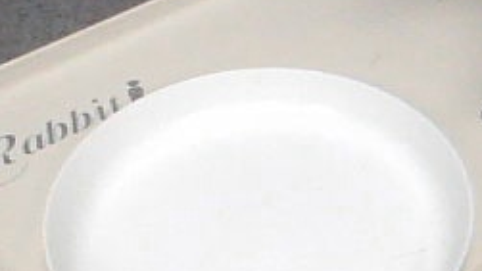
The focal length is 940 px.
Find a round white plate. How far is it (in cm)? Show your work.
Location: (260, 223)
Edge pixels: (45, 226), (471, 226)
Size in pixels = 471 − 45 = 426 px
Actual size ≈ 18.0 cm
Distance = focal length × actual size / size in pixels = 940 × 18.0 / 426 = 39.7 cm
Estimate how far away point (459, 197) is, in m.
0.405
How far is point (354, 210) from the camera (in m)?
0.416
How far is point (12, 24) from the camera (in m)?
0.534
